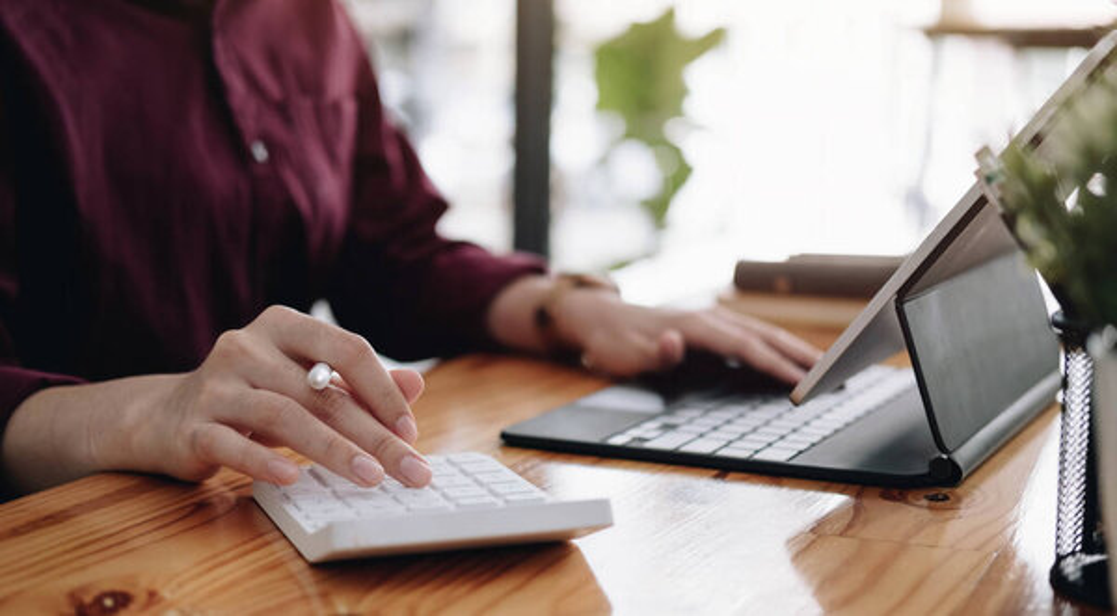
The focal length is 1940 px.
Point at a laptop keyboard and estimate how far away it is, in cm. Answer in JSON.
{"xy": [766, 419], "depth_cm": 98.5}
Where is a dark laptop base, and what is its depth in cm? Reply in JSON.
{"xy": [898, 438], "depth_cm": 94.3}
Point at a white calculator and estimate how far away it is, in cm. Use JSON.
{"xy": [423, 512], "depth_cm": 77.6}
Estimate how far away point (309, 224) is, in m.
1.259
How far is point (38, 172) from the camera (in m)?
1.095
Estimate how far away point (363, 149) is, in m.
1.363
